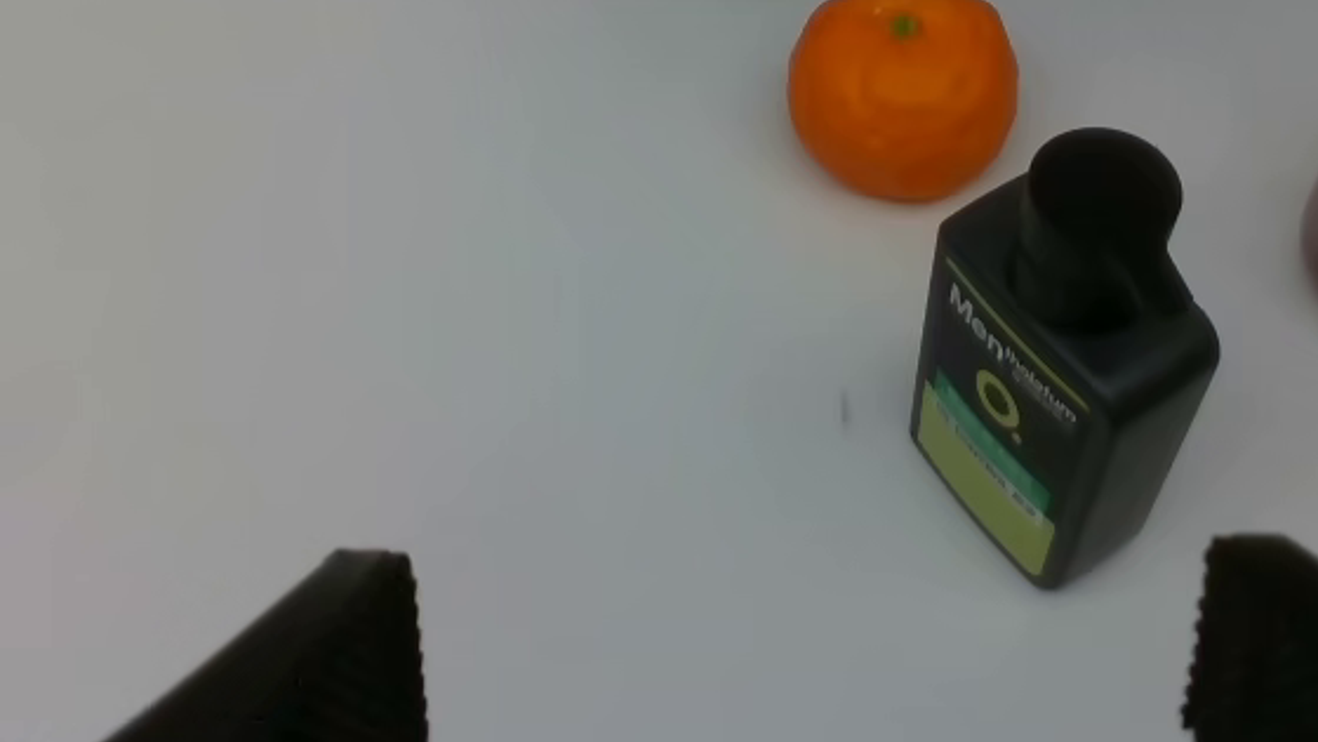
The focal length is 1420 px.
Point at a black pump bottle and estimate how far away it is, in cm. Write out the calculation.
Location: (1060, 378)
Opposite edges: (967, 206), (1168, 468)
Apparent size = √((1168 − 967)² + (468 − 206)²) = 330 px
Real size ≈ 8.1 cm
Distance from the camera = focal length × real size / apparent size = 1420 × 8.1 / 330 = 34.9 cm
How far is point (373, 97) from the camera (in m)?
0.492
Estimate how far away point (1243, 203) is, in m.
0.469
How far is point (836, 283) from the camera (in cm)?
44.8
